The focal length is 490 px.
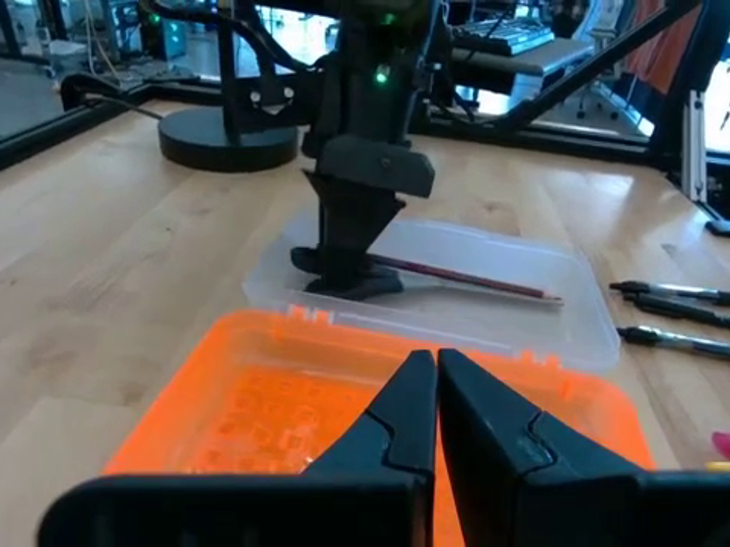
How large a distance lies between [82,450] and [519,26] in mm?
1176

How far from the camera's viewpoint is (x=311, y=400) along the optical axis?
0.838 ft

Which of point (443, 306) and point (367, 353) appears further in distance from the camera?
point (443, 306)

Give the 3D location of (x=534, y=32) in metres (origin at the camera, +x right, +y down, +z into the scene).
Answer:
(0.384, -0.546, 1.099)

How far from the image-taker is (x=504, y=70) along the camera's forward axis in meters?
0.897

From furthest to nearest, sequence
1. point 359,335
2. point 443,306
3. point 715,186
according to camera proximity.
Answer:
point 715,186
point 443,306
point 359,335

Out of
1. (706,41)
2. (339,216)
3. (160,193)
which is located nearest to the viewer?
(339,216)

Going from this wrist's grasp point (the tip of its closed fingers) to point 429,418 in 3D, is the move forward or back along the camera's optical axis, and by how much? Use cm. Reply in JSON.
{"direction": "back", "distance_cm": 3.6}

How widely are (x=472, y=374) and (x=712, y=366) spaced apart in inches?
12.10

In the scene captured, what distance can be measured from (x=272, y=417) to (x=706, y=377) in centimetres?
26.9

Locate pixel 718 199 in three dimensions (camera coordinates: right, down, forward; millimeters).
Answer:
(489, -102, 656)

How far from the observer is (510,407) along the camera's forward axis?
7.5 centimetres

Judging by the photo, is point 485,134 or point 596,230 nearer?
point 596,230

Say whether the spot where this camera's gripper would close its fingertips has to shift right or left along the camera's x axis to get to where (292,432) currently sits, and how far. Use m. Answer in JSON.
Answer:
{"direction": "left", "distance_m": 0.049}

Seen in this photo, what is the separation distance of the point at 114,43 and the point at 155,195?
3.865 metres

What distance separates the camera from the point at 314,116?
290mm

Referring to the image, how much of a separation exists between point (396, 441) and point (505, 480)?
1.5 cm

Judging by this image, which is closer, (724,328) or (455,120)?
(724,328)

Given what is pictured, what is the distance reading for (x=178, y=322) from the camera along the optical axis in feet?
1.010

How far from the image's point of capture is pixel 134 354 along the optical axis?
28.2cm

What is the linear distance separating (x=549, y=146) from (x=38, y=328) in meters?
0.621

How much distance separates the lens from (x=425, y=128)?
0.678m

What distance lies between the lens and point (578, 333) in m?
0.325

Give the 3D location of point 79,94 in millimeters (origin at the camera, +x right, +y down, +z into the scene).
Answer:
(-359, -226, 635)

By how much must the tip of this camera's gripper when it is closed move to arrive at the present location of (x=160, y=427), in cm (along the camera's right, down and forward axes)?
(-10.3, 4.7, 10.7)

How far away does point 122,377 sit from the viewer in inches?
10.50

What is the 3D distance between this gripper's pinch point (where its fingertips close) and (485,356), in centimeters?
15.0
